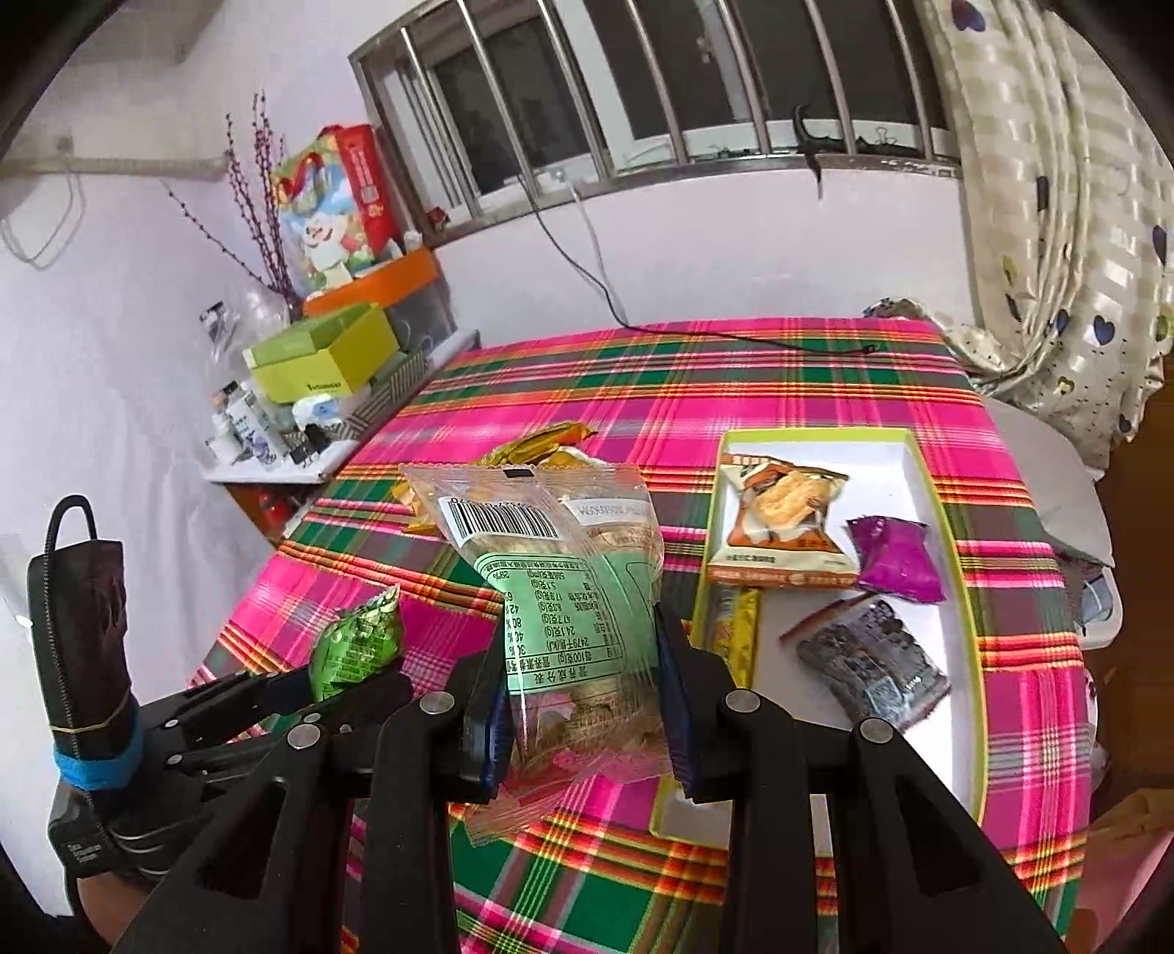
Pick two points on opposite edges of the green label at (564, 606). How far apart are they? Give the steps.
True size ≈ 3.0 cm
Edge pixels: (559, 555), (573, 684)
Apparent size = √((573 - 559)² + (684 - 555)²) = 130 px
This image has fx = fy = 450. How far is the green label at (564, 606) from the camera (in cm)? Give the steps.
Depth = focal length · true size / apparent size = 450 · 3.0 / 130 = 10.4 cm
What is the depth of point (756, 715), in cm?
7.2
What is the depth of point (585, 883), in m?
0.162
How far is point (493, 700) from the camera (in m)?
0.080
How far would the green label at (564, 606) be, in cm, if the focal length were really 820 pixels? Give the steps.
Depth = focal length · true size / apparent size = 820 · 3.0 / 130 = 18.9 cm
